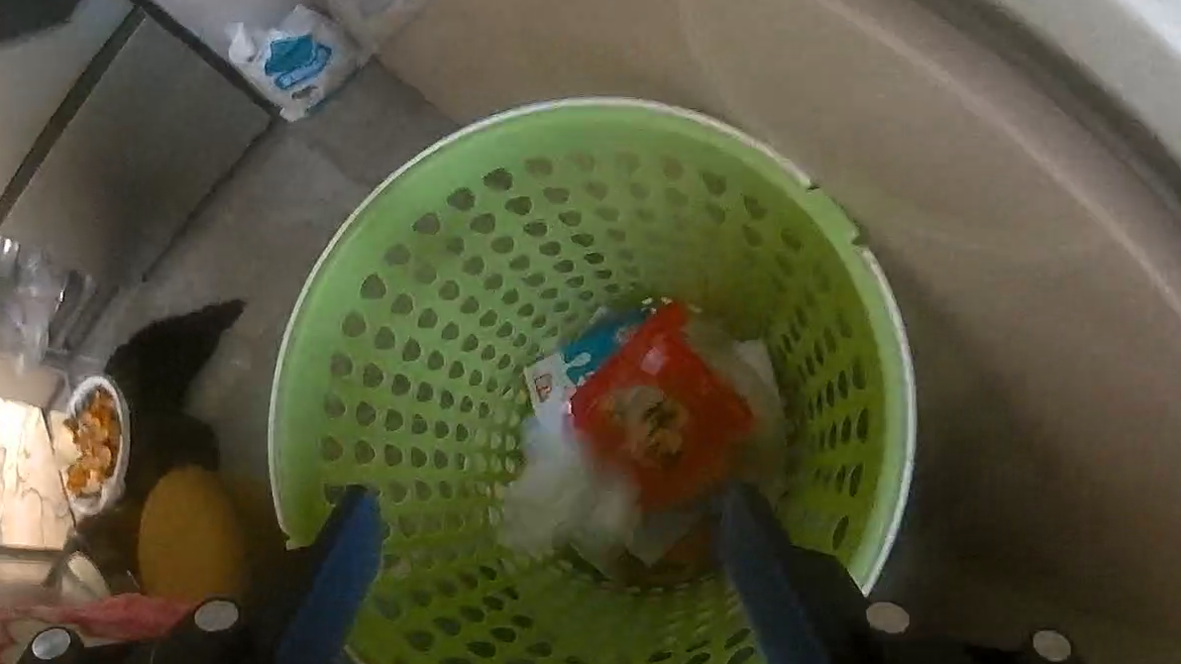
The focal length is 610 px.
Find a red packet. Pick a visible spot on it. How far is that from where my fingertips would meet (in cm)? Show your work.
Where the fingertips would meet: at (556, 508), depth ~ 12.9 cm
Red packet: at (653, 409), depth ~ 39.1 cm
Ahead = object depth - fingertip depth = 39.1 - 12.9 = 26.2 cm
Right of the fingertips ~ 6.5 cm
Down from the fingertips ~ 0.9 cm
Straight-line distance = sqrt(ahead**2 + right**2 + down**2) = sqrt(26.2**2 + 6.5**2 + 0.9**2) = 27.0 cm
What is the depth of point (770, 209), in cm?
21.6
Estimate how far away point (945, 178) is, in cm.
12.5
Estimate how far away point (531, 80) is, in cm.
39.0
